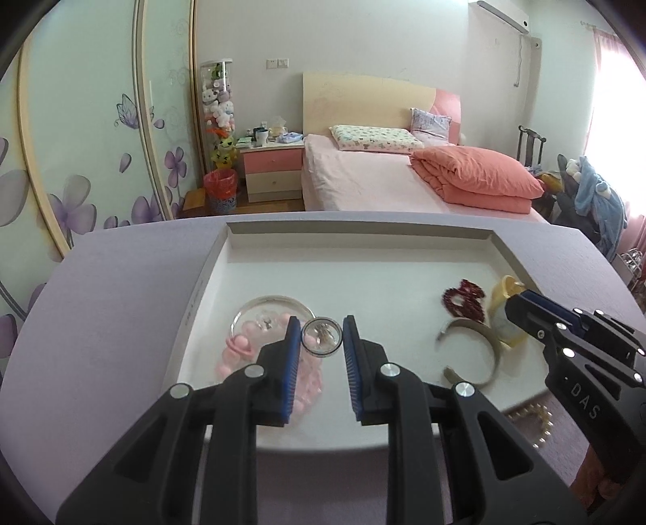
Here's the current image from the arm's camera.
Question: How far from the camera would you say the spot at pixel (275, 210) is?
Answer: 178.4 centimetres, roughly.

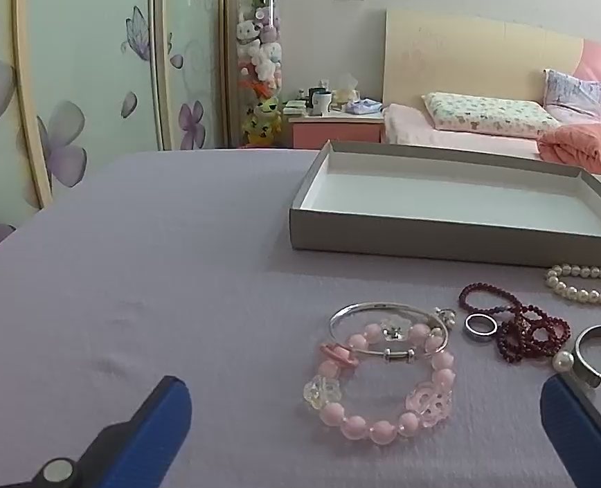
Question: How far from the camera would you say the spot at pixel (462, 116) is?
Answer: 178.9 centimetres, roughly.

